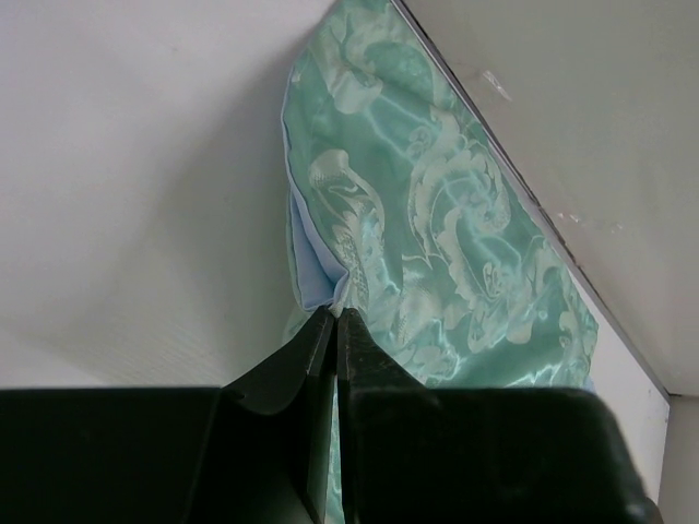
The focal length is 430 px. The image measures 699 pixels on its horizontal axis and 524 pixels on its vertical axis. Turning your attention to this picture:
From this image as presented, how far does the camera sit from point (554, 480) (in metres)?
0.03

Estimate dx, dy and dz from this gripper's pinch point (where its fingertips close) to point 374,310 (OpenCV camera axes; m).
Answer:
(0.021, 0.013, 0.150)

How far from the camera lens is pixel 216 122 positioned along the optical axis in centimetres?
27.9

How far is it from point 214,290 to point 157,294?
3.4cm

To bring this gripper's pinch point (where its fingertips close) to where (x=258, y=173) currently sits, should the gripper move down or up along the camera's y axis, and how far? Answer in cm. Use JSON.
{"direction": "up", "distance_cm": 8.2}

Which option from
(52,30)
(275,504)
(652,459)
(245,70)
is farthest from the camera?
(652,459)

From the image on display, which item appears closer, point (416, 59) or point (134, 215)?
point (134, 215)

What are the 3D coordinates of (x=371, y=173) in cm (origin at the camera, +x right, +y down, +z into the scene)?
(1.5, -7.3, 32.6)

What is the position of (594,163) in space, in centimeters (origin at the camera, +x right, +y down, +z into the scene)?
(26.8, -11.6, 46.9)

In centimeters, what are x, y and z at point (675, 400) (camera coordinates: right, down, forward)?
(65.7, 26.8, 86.0)

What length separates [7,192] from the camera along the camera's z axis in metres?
0.21

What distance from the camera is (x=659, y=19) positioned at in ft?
1.09

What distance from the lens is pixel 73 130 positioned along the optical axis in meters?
0.23

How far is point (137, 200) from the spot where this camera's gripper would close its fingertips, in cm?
16.4

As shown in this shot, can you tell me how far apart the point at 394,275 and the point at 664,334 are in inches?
24.05

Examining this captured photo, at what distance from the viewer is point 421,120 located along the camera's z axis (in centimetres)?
36.3

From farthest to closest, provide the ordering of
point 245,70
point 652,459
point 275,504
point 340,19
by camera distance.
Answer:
point 652,459
point 340,19
point 245,70
point 275,504

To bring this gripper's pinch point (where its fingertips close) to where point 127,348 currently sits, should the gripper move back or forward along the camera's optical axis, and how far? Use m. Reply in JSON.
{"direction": "forward", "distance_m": 0.090}

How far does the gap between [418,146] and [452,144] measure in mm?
45

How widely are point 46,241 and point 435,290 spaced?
0.27 metres

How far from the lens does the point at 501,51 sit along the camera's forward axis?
407mm

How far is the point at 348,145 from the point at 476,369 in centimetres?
22.5

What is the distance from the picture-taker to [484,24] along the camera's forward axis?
392 millimetres

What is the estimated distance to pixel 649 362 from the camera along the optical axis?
2.574 feet

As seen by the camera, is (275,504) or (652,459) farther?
(652,459)

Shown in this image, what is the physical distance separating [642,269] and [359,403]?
0.67 meters

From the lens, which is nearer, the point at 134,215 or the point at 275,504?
the point at 275,504
